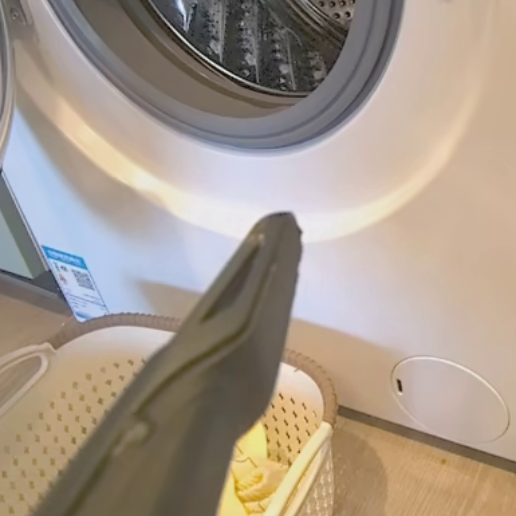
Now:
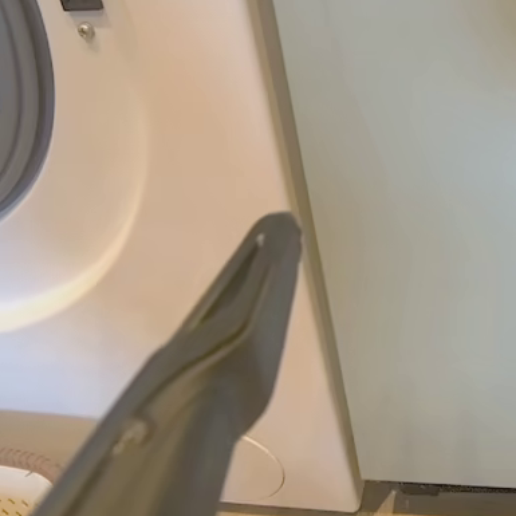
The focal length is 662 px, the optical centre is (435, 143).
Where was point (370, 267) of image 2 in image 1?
out of view
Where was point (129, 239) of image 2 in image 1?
[435, 177]
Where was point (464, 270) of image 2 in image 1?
out of view
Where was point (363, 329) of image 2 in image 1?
out of view
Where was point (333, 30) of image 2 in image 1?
out of view
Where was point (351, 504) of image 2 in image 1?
out of view
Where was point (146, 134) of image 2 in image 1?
[481, 83]
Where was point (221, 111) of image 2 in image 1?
out of view
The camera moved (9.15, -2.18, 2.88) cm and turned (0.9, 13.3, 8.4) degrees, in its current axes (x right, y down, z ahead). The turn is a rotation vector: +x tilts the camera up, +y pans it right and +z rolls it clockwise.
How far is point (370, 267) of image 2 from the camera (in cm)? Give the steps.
Same point in image 1: out of view, so can't triangulate
Depth by eye ~ 40.5 cm
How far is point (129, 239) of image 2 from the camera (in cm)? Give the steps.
Same point in image 1: (435, 177)
Lens distortion: small
With the camera's turn undone = (435, 177) rotated by (-0.9, -13.3, -8.4) degrees = (285, 200)
Disparity in x = 285 - 129 = 156 px
Pixels from centre = 285 - 435 = -150 px
Depth = (focal length * move right - pixels from centre * move ahead) / disparity = (662 * 9.15 - (-150) * 2.88) / 156 = (6057.3 - (-432)) / 156 = 6489.3 / 156 = 41.6 cm
